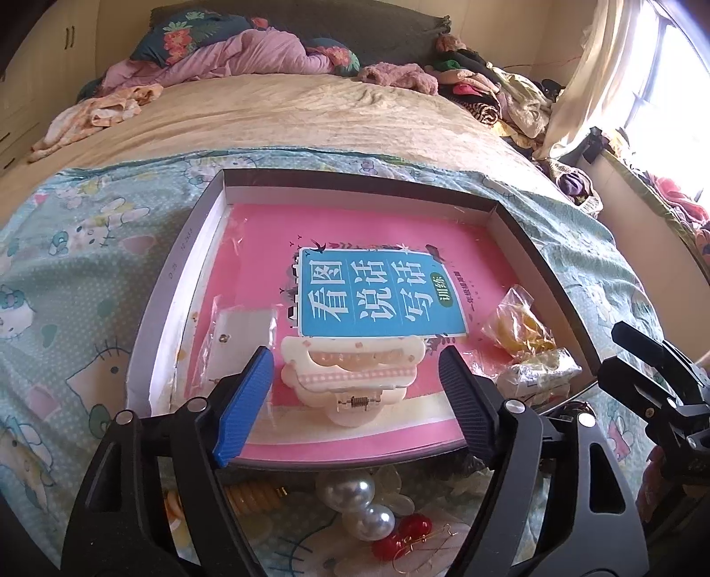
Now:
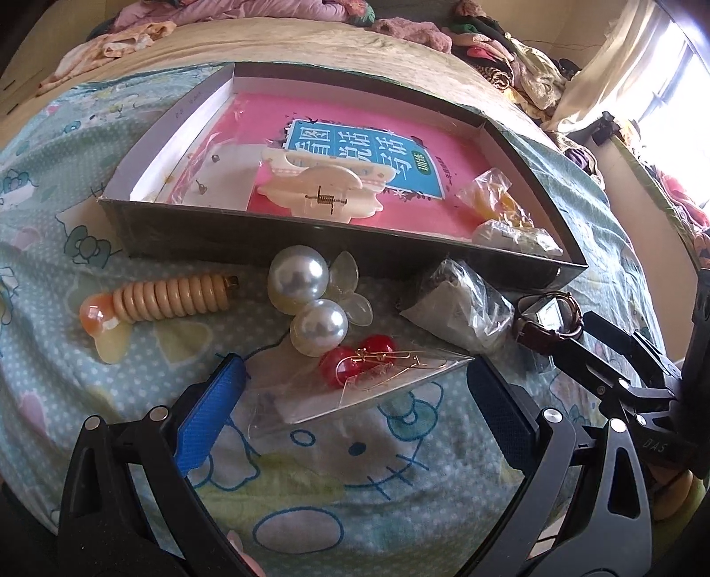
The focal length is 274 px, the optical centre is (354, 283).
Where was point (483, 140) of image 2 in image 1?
[496, 227]
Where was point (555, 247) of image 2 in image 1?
[575, 368]
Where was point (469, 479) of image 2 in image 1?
out of view
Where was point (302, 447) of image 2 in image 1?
out of view
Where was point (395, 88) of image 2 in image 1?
[401, 185]
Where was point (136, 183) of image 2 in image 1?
[151, 379]
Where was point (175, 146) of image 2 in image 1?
[176, 312]
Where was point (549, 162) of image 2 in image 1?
[555, 216]
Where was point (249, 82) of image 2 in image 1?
[243, 192]
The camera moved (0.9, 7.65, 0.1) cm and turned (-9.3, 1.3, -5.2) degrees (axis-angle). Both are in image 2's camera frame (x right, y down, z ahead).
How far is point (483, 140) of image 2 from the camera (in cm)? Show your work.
Match in image 1: (496, 227)
Lens distortion: too large to triangulate
Estimated depth ~ 26.9 cm
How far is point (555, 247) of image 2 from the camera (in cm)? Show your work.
Match in image 1: (575, 368)
Lens distortion: too large to triangulate
Estimated depth ~ 15.3 cm
